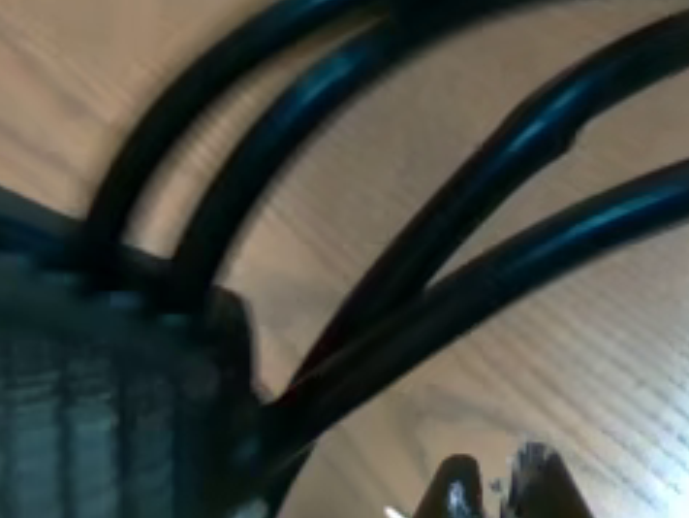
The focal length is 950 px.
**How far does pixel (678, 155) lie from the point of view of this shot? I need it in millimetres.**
283 millimetres, roughly.

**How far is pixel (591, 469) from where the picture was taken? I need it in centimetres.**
Depth: 32.9 centimetres.

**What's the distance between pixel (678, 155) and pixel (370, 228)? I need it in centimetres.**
About 14.7 centimetres, straight-line.

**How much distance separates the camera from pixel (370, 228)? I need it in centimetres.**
Roughly 39.5 centimetres from the viewpoint.

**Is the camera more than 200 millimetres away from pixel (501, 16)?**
Yes

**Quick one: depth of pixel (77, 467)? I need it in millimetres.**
Maybe 68 millimetres.

